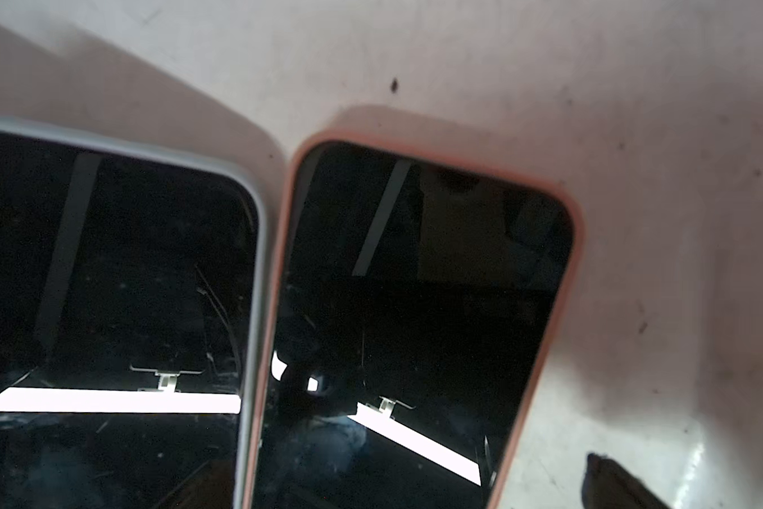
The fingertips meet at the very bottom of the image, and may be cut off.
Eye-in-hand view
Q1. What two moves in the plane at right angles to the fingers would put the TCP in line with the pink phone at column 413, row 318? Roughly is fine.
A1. Right: 0 inches, up: 1 inch

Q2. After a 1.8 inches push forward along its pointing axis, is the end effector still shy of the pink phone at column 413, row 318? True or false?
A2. False

